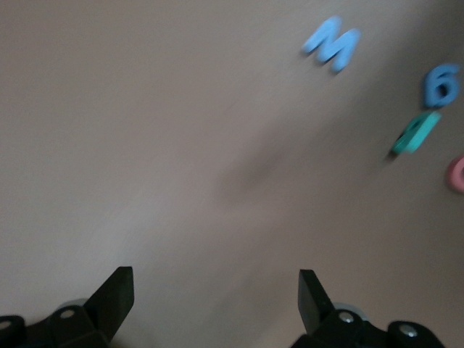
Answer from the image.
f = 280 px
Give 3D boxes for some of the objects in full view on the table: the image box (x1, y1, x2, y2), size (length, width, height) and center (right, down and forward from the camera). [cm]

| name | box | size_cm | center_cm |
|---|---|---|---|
| teal green letter | [392, 112, 441, 154] | [3.9, 1.3, 2.3] | [15.2, -3.5, 23.3] |

